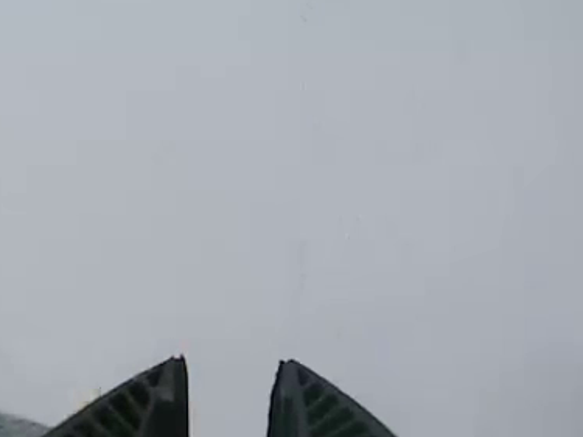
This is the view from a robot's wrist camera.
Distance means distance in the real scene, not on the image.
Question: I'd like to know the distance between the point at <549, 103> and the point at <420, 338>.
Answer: About 13.7 centimetres apart.

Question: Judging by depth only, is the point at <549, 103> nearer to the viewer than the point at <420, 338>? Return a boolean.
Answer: True

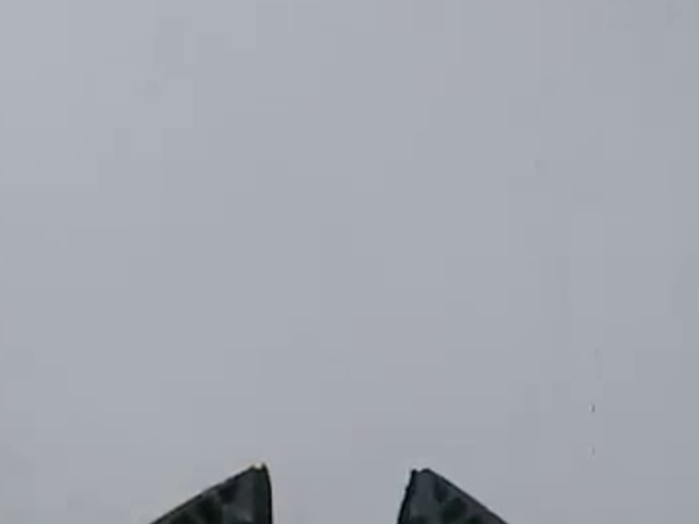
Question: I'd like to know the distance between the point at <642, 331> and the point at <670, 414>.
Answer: About 3.7 centimetres apart.

